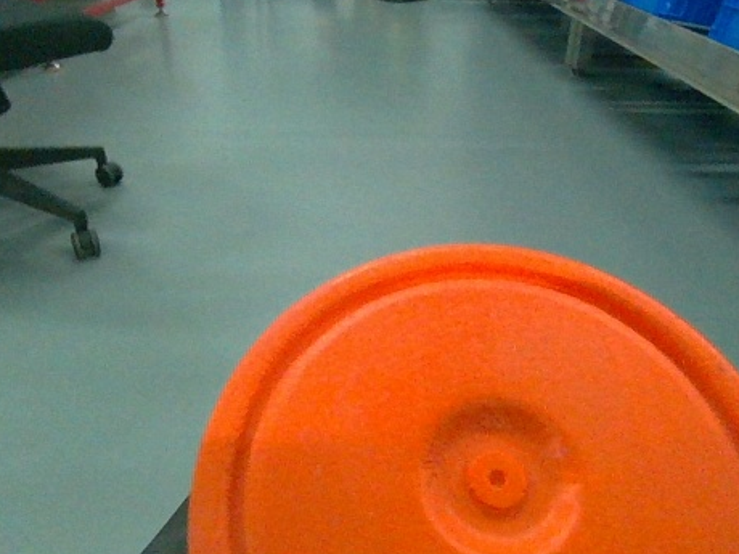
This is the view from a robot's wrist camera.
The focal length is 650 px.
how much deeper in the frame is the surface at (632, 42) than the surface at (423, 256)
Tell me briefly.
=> 166.1 cm farther.
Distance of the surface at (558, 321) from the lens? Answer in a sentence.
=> It's roughly 7.0 cm from the lens.
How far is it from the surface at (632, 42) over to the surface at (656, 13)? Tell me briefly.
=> 10.4 cm or so.
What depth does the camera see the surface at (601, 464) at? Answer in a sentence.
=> I'd say 6.9 cm.
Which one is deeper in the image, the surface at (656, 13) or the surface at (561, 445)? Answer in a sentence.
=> That would be the surface at (656, 13).
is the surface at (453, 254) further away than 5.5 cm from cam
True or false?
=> True
